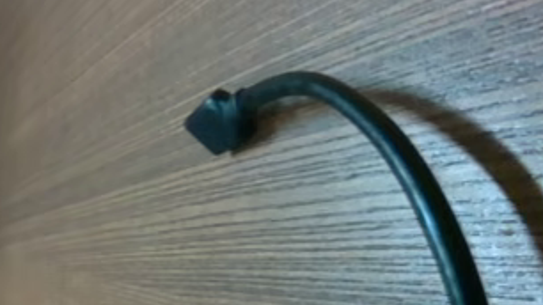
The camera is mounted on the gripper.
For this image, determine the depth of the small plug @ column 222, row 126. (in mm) 168 millimeters.
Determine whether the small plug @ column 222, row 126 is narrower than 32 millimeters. yes
